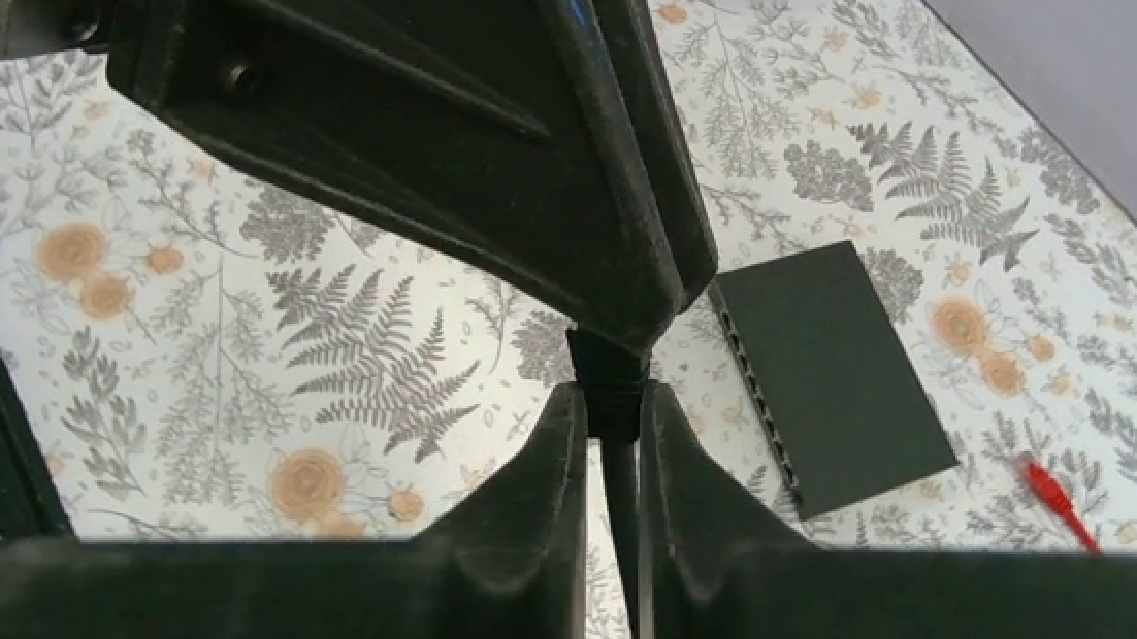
Input: If a waterline drawn on the image rose steadily from its bottom edge, which of the black notebook or the red plug would it reach first?
Output: the red plug
Input: Were the photo reflected across its horizontal midline, where would the red plug end up, left or right?
Output: right
Input: Pushing the red plug in a straight line until it touches the black notebook: which way does the red plug travel in the camera's view, left or right?
Output: left
Input: In an unaltered print of this photo, which half, left or right, should you tell a friend to check for the black notebook?
Output: right
